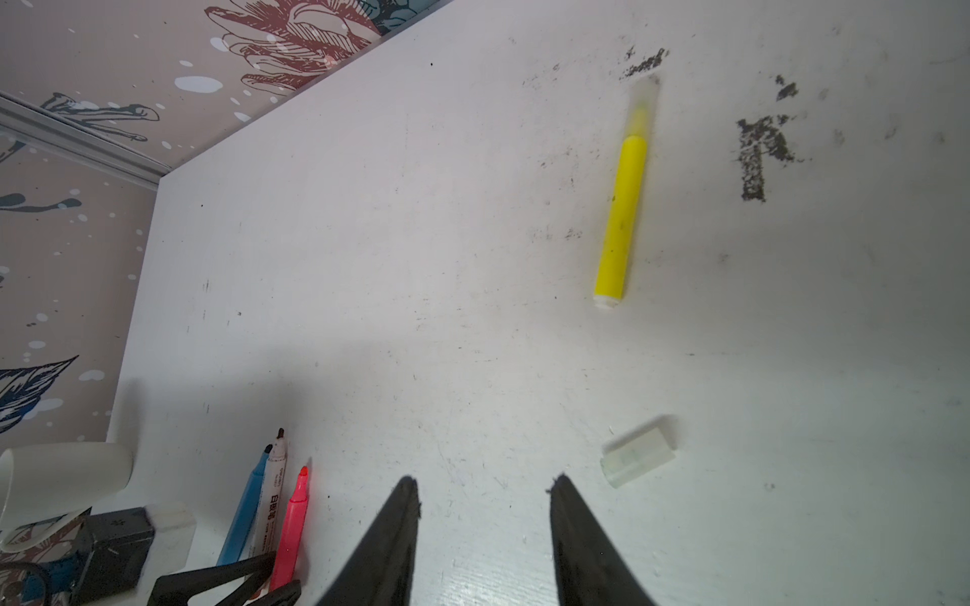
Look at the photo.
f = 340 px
Tell me the gap between the fingertips and the yellow pen at 622,209.
(A) 3.4 inches
(B) 6.6 inches
(C) 13.1 inches

B

Tell me the gap between the fingertips and the loose translucent cap at 637,453.
(A) 0.5 inches
(B) 1.0 inches
(C) 2.2 inches
(D) 4.7 inches

D

